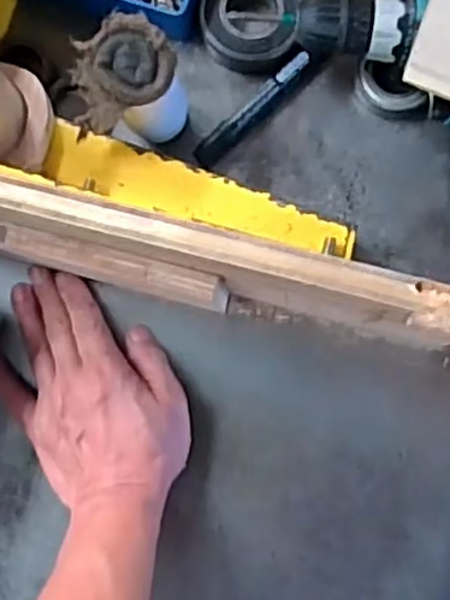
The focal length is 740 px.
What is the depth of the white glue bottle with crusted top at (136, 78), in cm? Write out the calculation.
Opposite edges: (142, 15), (143, 139)
Physical size across the view: about 8.4 cm
Size in the image = sqrt((143 - 142)^2 + (139 - 15)^2) = 124 px
Depth = focal length * physical size / size in the image = 740 * 8.4 / 124 = 50.1 cm
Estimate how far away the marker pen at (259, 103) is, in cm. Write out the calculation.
Opposite edges: (196, 162), (310, 57)
Physical size across the view: about 11.3 cm
Size in the image = sqrt((310 - 196)^2 + (162 - 57)^2) = 155 px
Depth = focal length * physical size / size in the image = 740 * 11.3 / 155 = 53.9 cm
